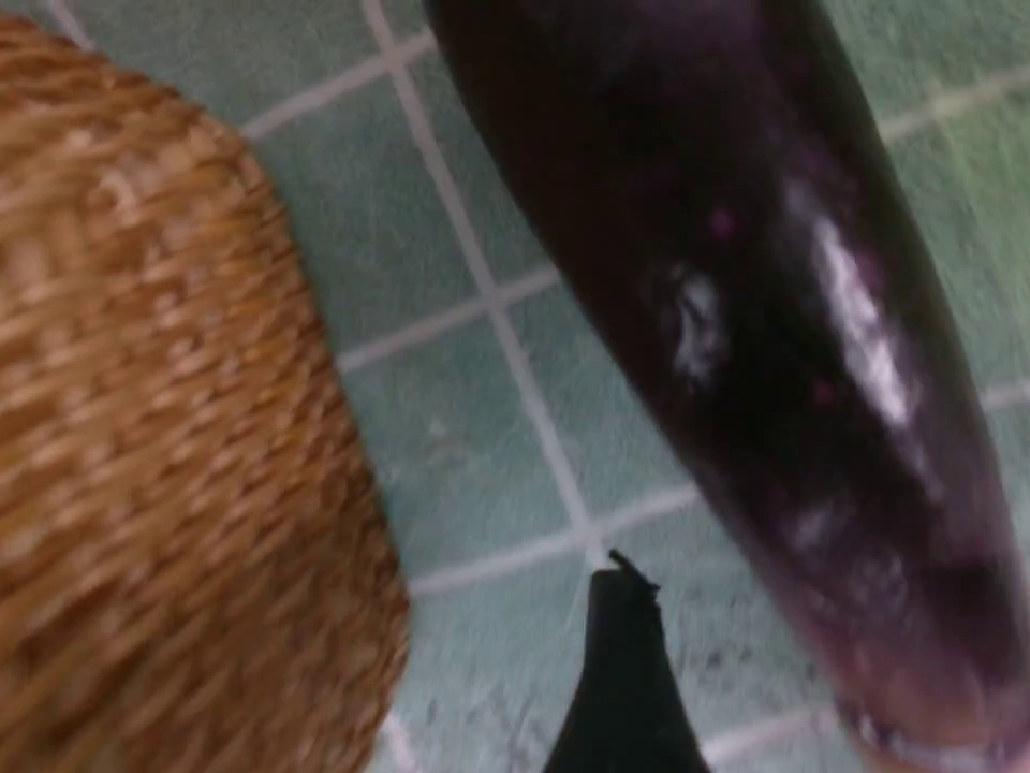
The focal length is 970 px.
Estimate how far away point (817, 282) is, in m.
0.106
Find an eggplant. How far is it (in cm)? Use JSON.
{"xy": [752, 323], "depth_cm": 10.8}
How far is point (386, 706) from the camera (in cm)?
15.4
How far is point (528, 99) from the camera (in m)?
0.108
